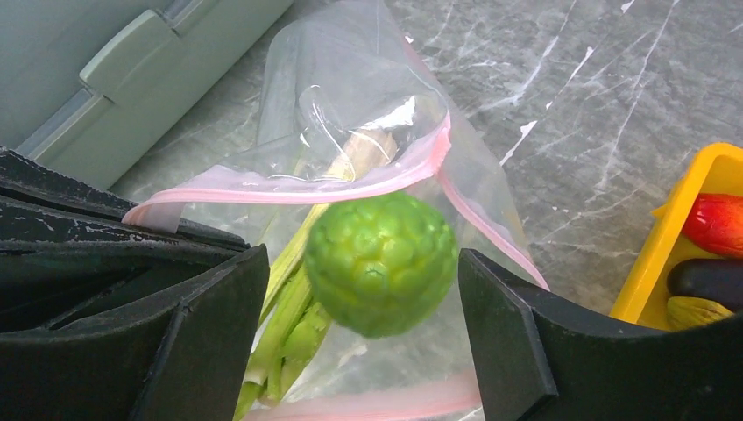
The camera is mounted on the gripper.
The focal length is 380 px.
> If every pixel's x were replaced by width minus x, which side would the eggplant near (703,278) land on, right or left?
left
> If the eggplant near (703,278) slid a bit leftward in the camera's view, would the room between it and the gripper become smaller or larger?
smaller
